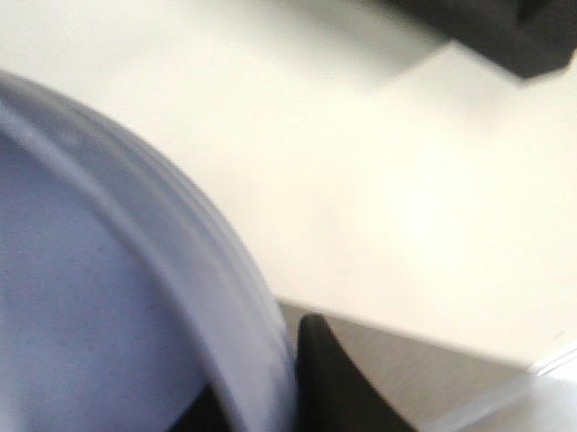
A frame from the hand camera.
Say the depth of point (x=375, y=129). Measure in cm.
39.5
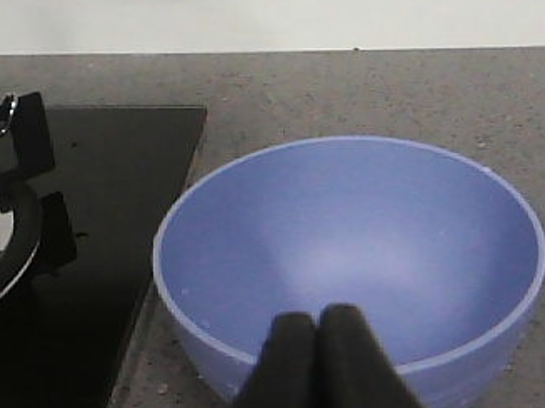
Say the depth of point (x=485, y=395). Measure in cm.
33.9
